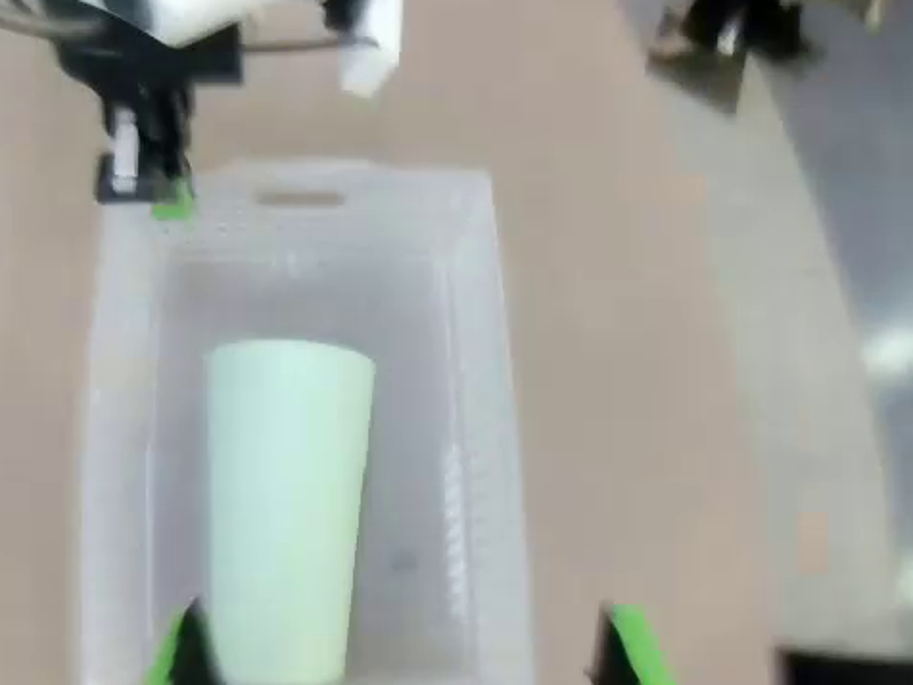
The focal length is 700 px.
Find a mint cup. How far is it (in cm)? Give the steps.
Position in the image: (290, 403)
Edge pixels: (210, 514), (359, 514)
Span in pixels = 359 - 210 = 149 px
Actual span: about 6.8 cm
Depth = focal length * actual span / span in pixels = 700 * 6.8 / 149 = 31.9 cm
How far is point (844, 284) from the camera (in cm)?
149.0
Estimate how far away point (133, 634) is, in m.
0.360
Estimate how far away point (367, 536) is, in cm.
38.9
